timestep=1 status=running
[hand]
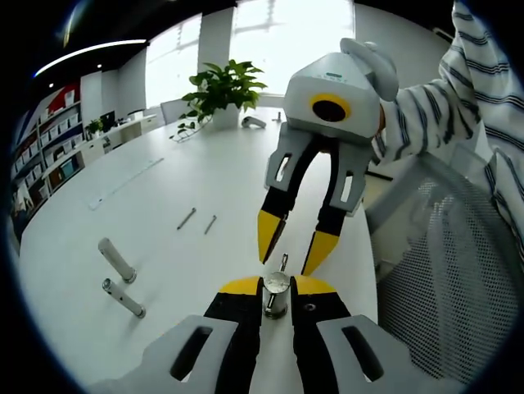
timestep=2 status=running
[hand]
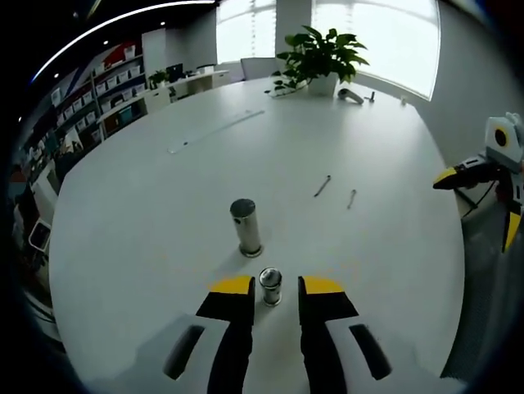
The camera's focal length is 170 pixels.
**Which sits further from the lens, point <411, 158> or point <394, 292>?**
point <411, 158>

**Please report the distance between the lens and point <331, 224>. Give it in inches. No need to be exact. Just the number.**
8

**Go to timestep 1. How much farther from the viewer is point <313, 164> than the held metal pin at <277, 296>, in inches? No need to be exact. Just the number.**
13

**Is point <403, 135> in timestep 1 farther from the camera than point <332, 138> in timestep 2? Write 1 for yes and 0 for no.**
0

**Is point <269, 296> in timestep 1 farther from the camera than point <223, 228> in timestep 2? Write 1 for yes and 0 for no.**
0

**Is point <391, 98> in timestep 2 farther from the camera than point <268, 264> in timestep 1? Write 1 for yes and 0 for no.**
1

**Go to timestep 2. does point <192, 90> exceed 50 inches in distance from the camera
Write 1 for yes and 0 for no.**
1

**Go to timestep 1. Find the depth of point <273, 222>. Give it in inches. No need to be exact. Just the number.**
6

